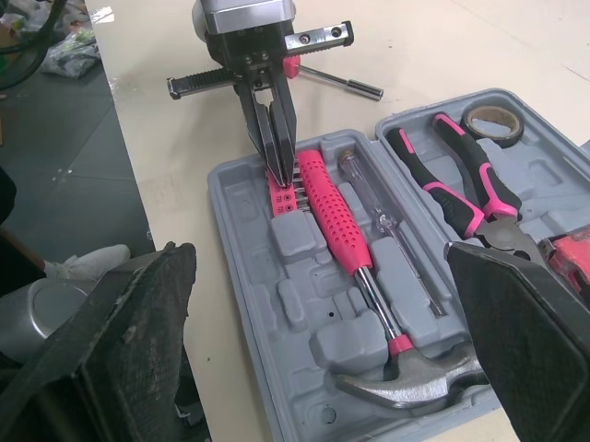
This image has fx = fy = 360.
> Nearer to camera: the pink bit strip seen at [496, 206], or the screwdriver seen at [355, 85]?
The pink bit strip.
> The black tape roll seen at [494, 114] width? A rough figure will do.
4 cm.
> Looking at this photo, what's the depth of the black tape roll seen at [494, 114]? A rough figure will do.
28 cm.
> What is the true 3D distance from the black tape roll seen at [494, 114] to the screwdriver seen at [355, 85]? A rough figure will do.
12 cm.
